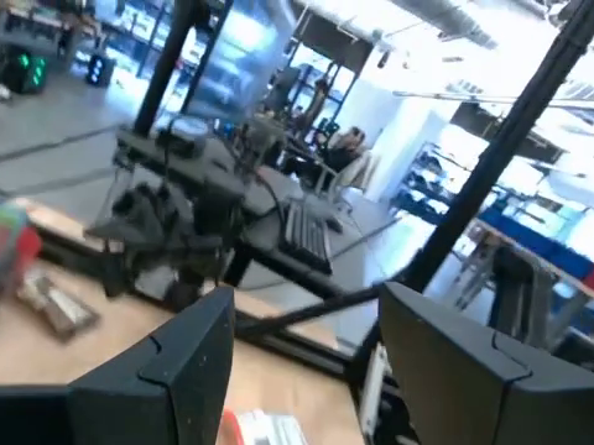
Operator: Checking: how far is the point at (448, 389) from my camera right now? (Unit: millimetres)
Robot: ~74 mm
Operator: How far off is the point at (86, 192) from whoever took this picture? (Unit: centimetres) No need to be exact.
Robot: ~282 cm
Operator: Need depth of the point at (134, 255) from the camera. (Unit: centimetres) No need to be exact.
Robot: ~48 cm
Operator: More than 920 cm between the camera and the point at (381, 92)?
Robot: no
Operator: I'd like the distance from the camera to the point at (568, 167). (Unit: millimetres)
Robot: ~4842 mm
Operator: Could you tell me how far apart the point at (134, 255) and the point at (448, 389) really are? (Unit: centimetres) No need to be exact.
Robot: ~46 cm
